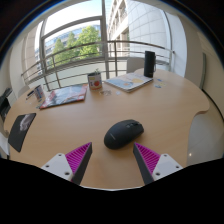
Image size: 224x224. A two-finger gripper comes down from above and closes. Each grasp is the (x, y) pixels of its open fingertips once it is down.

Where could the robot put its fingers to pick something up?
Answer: [[108, 127], [125, 152]]

